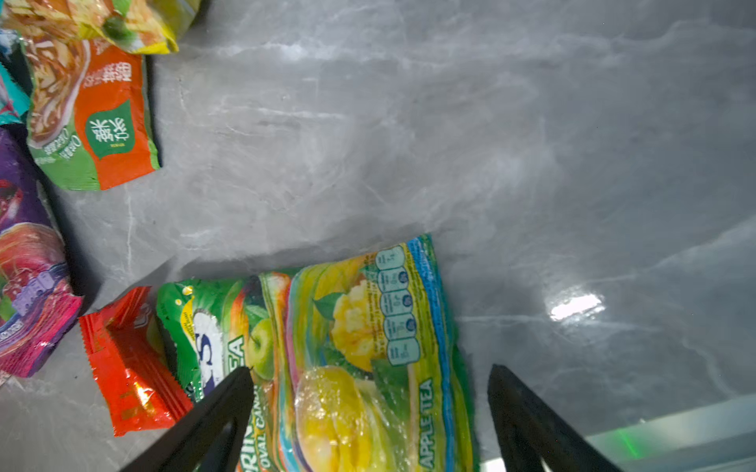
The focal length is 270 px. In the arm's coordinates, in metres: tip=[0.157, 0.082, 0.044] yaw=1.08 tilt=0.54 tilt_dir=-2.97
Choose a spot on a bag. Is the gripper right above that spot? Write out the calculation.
Bag: pixel (93, 150)
Where the gripper would land: (371, 370)
Error right in the picture: about -0.207 m
Error up in the picture: about 0.098 m
Picture right, in the arm's axes = (cos(yaw), sin(yaw)) = (cos(1.08), sin(1.08)) = (0.471, 0.882)
Picture up, in the arm's axes = (-sin(yaw), cos(yaw)) = (-0.882, 0.471)
Move = error right * picture right + error up * picture up = -0.207 * (0.471, 0.882) + 0.098 * (-0.882, 0.471) = (-0.184, -0.136) m
Target = tip + move = (0.157, 0.082) + (-0.184, -0.136) = (-0.027, -0.054) m
Length of the move = sqrt((-0.184)^2 + (-0.136)^2) = 0.229 m
Lined up (within 0.02 m)? 0.229 >= 0.02, so no
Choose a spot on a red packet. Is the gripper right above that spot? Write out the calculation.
Red packet: pixel (145, 397)
Where the gripper would land: (371, 370)
Error right in the picture: about -0.130 m
Error up in the picture: about -0.038 m
Picture right, in the arm's axes = (cos(yaw), sin(yaw)) = (cos(1.08), sin(1.08)) = (0.471, 0.882)
Picture up, in the arm's axes = (-sin(yaw), cos(yaw)) = (-0.882, 0.471)
Move = error right * picture right + error up * picture up = -0.130 * (0.471, 0.882) + (-0.038) * (-0.882, 0.471) = (-0.028, -0.133) m
Target = tip + move = (0.157, 0.082) + (-0.028, -0.133) = (0.129, -0.051) m
Length of the move = sqrt((-0.028)^2 + (-0.133)^2) = 0.136 m
Lined up (within 0.02 m)? 0.136 >= 0.02, so no
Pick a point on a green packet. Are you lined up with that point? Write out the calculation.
Green packet: pixel (342, 333)
Where the gripper would land: (371, 370)
Error right in the picture: about -0.012 m
Error up in the picture: about 0.012 m
Picture right, in the arm's axes = (cos(yaw), sin(yaw)) = (cos(1.08), sin(1.08)) = (0.471, 0.882)
Picture up, in the arm's axes = (-sin(yaw), cos(yaw)) = (-0.882, 0.471)
Move = error right * picture right + error up * picture up = -0.012 * (0.471, 0.882) + 0.012 * (-0.882, 0.471) = (-0.016, -0.005) m
Target = tip + move = (0.157, 0.082) + (-0.016, -0.005) = (0.141, 0.077) m
Length of the move = sqrt((-0.016)^2 + (-0.005)^2) = 0.017 m
Lined up (within 0.02 m)? 0.017 < 0.02, so yes
